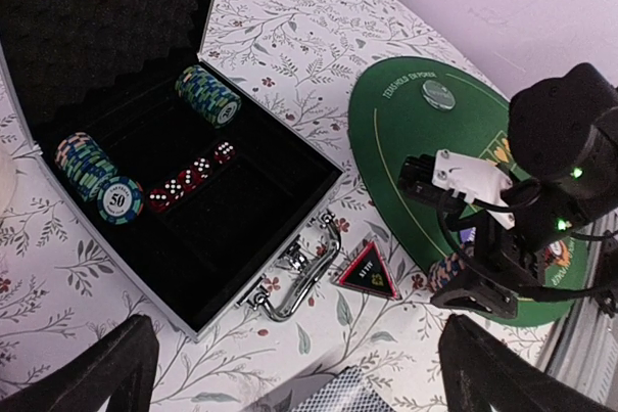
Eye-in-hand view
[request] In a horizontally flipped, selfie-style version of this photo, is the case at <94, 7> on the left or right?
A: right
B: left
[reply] A
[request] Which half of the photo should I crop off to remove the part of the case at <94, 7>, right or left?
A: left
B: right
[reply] A
